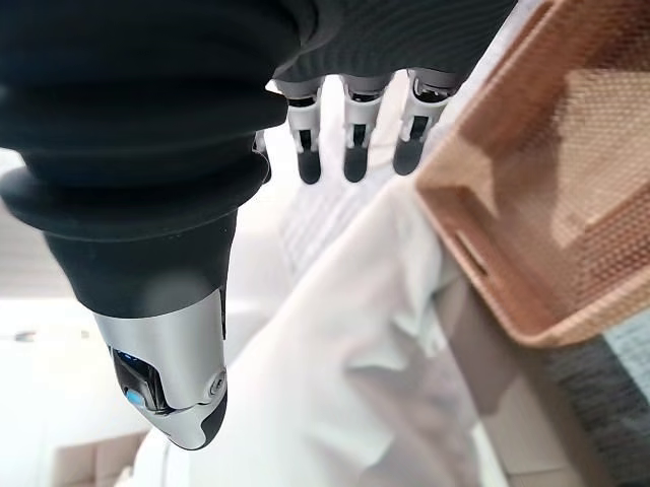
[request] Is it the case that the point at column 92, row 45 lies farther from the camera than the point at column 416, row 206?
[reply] No
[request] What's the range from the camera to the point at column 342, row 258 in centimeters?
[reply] Approx. 49.6 centimeters
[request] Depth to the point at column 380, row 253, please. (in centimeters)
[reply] Approx. 47.7 centimeters
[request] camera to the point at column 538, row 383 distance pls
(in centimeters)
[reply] Approx. 37.2 centimeters
